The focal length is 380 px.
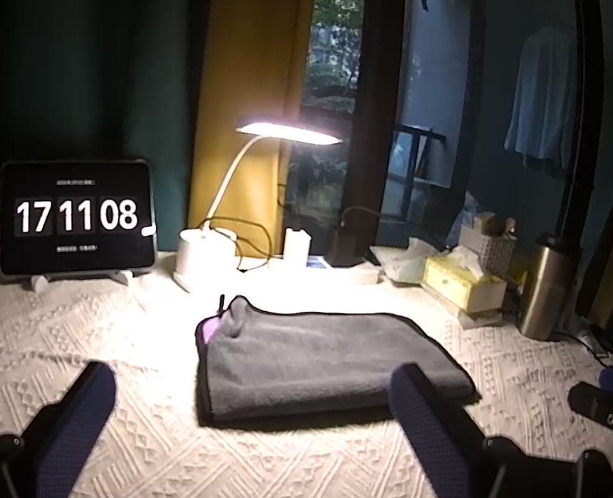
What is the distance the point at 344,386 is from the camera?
1.107 feet

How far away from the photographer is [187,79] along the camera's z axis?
1.736 feet

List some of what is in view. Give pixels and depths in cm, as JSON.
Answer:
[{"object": "grey towel", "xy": [323, 360], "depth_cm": 40.3}, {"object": "white textured tablecloth", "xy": [154, 458], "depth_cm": 23.8}]

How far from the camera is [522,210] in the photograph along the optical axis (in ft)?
6.452

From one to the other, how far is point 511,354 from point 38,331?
2.064 feet

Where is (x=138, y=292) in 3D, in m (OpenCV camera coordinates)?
(-0.233, 0.061, 0.485)

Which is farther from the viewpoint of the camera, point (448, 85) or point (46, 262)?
point (448, 85)

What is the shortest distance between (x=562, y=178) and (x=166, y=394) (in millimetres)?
2050

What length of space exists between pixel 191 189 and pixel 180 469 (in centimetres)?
46.3

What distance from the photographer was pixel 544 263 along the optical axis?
510 mm

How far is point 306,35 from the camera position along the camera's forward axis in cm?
53.1

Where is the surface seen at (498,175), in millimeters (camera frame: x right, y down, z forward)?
(1222, -464, 2113)

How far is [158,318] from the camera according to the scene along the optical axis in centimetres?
43.6

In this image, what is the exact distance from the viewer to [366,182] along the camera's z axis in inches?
31.30

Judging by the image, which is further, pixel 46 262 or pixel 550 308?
pixel 550 308

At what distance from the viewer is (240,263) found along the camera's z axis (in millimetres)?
648

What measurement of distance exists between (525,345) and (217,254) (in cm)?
51.3
